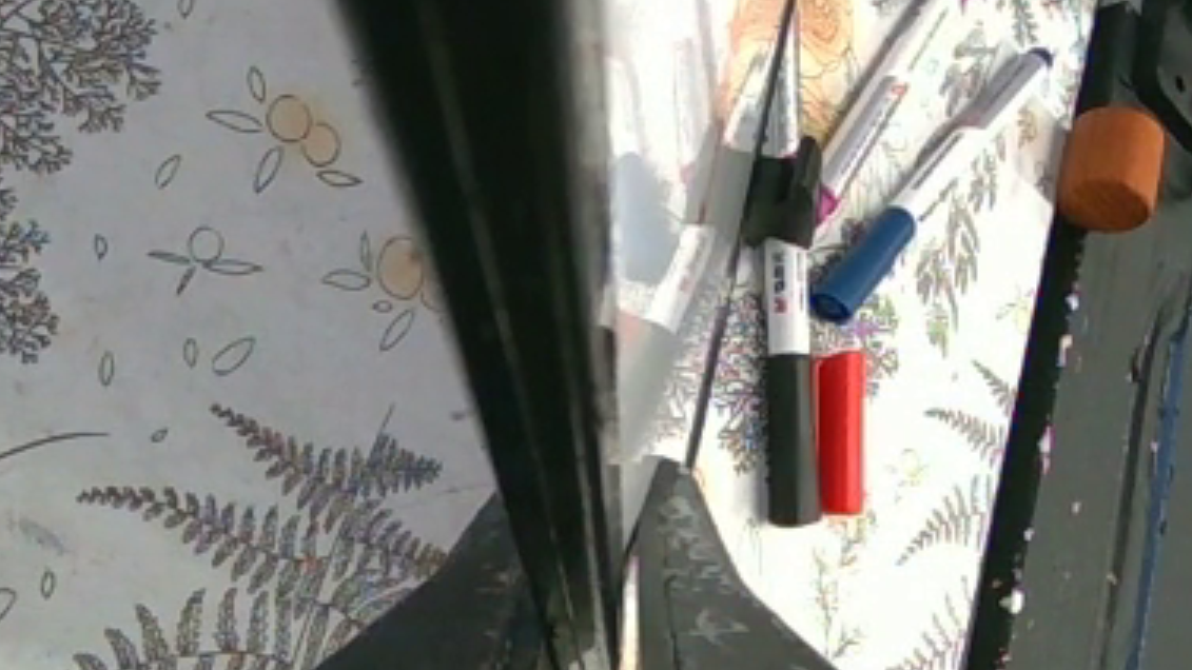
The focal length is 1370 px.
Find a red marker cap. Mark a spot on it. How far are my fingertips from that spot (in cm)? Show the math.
Where the fingertips would meet: pixel (587, 483), depth ≈ 14.9 cm
Red marker cap: pixel (848, 368), depth ≈ 34.3 cm
Ahead = object depth - fingertip depth = 34.3 - 14.9 = 19.4 cm
Right of the fingertips ≈ 6.3 cm
Down from the fingertips ≈ -0.5 cm
Total distance = √(ahead² + right² + down²) = √(19.4² + 6.3² + (-0.5)²) = 20.4 cm
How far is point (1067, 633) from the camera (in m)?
0.399
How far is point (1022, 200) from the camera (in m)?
0.421
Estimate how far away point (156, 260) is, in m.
0.243
